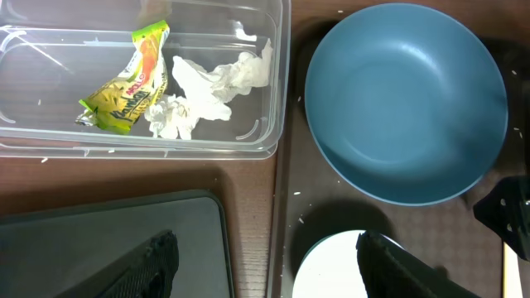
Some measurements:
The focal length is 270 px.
If a zoomed-in crop is centered on the yellow-green wrapper and I want it on the crumpled white tissue instead, which way do I slide the crop, right or left?

right

If a curtain were drawn across the photo starting from the left edge, would the yellow-green wrapper be hidden before the centre is?

yes

